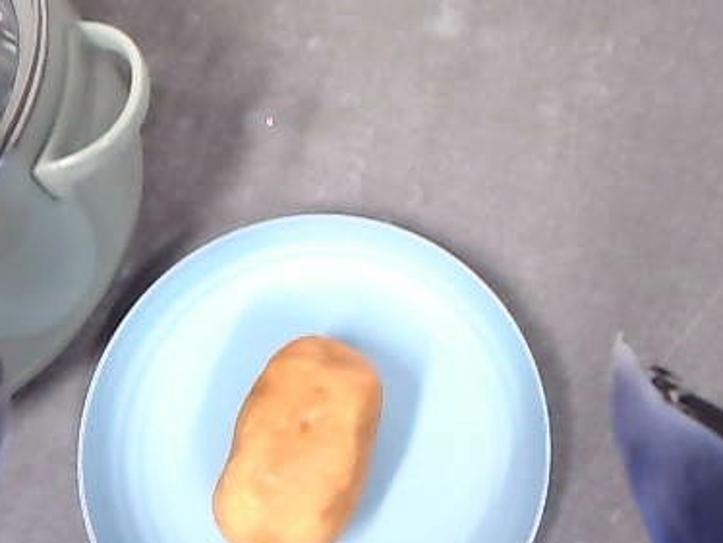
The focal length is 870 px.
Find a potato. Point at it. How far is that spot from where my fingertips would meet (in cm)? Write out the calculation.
Where the fingertips would meet: at (314, 381), depth ~ 13.4 cm
Potato: at (292, 478), depth ~ 33.2 cm
Forward = object depth - fingertip depth = 33.2 - 13.4 = 19.8 cm
Right of the fingertips ~ -0.8 cm
Down from the fingertips ~ 7.5 cm
Straight-line distance = sqrt(forward**2 + right**2 + down**2) = sqrt(19.8**2 + (-0.8)**2 + 7.5**2) = 21.2 cm
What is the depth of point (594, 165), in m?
0.43
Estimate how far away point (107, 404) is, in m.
0.39
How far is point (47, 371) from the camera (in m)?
0.42
